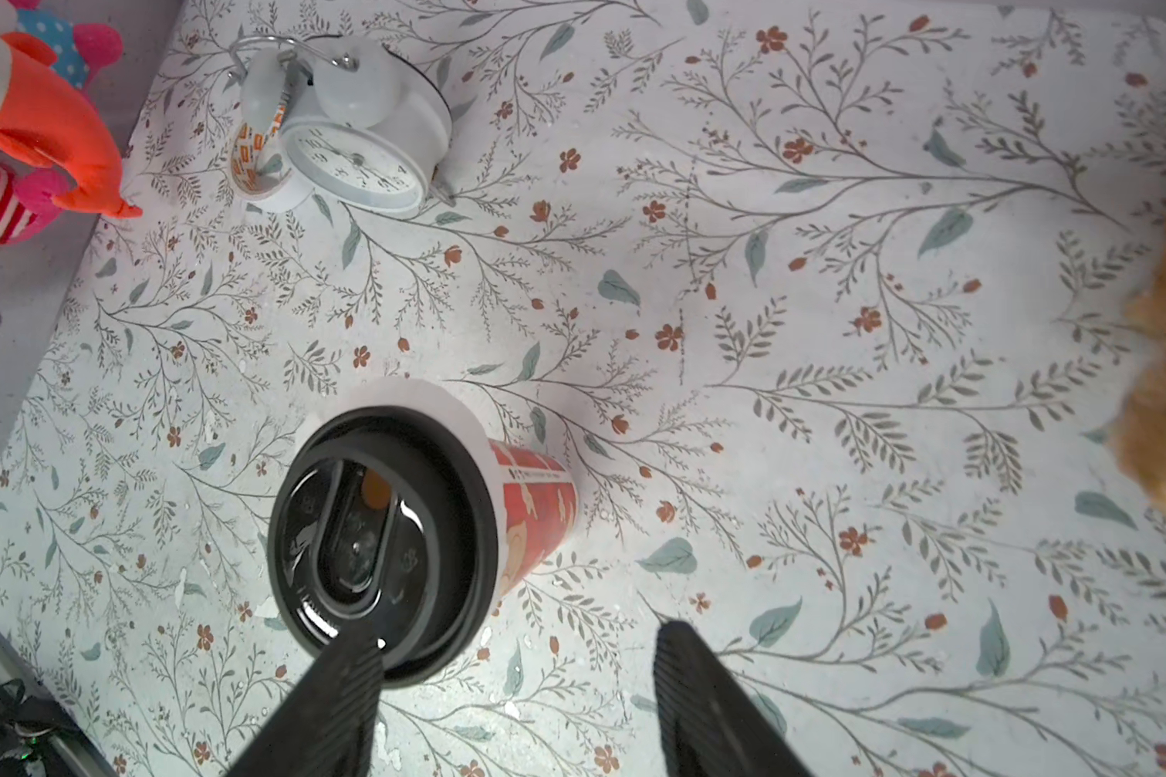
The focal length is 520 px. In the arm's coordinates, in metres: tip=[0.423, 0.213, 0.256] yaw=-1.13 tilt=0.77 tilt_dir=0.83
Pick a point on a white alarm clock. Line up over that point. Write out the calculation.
White alarm clock: pixel (349, 127)
Spot straight below the gripper: (656, 540)
Gap right in the picture ≈ -0.158 m
Gap up in the picture ≈ 0.227 m
Picture right, in the arm's axes = (cos(yaw), sin(yaw)) = (cos(-1.13), sin(-1.13)) = (0.427, -0.904)
Picture up, in the arm's axes = (-sin(yaw), cos(yaw)) = (0.904, 0.427)
Move = gap right × picture right + gap up × picture up = -0.158 × (0.427, -0.904) + 0.227 × (0.904, 0.427) = (0.138, 0.240) m
Target = tip + move = (0.423, 0.213) + (0.138, 0.240) = (0.561, 0.453) m
Length of the move = √(0.138² + 0.240²) = 0.277 m
Lined up before moving (within 0.02 m)? 0.277 ≥ 0.02, so no
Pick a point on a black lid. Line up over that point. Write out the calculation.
Black lid: pixel (385, 519)
Spot straight below the gripper: (656, 540)
Gap right in the picture ≈ -0.070 m
Gap up in the picture ≈ 0.019 m
Picture right, in the arm's axes = (cos(yaw), sin(yaw)) = (cos(-1.13), sin(-1.13)) = (0.427, -0.904)
Picture up, in the arm's axes = (-sin(yaw), cos(yaw)) = (0.904, 0.427)
Move = gap right × picture right + gap up × picture up = -0.070 × (0.427, -0.904) + 0.019 × (0.904, 0.427) = (-0.013, 0.071) m
Target = tip + move = (0.423, 0.213) + (-0.013, 0.071) = (0.410, 0.284) m
Length of the move = √((-0.013)² + 0.071²) = 0.072 m
Lined up before moving (within 0.02 m)? 0.072 ≥ 0.02, so no
